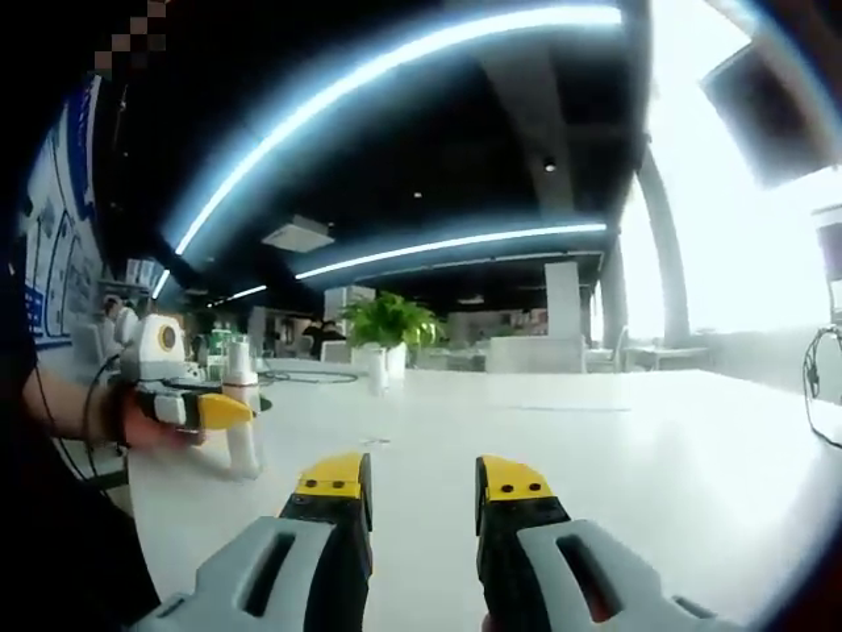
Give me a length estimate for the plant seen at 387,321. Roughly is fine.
32 cm.

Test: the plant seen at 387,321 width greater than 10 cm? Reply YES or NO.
YES.

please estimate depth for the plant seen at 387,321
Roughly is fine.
95 cm.

